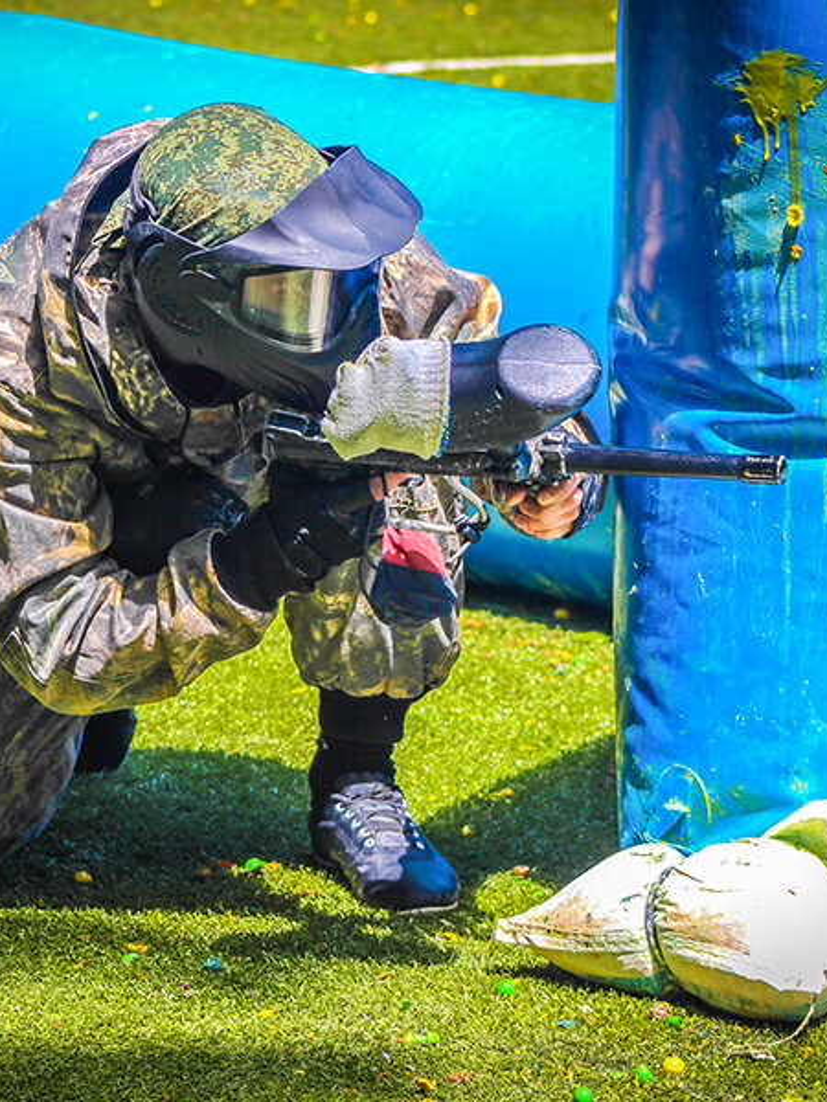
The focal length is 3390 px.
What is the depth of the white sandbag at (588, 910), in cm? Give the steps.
Opposite edges: (493, 936), (682, 856)
Real span ≈ 34.5 cm
Span in the image = √((682 − 493)² + (936 − 856)²) = 205 px
Distance = focal length × real span / span in the image = 3390 × 34.5 / 205 = 570.5 cm
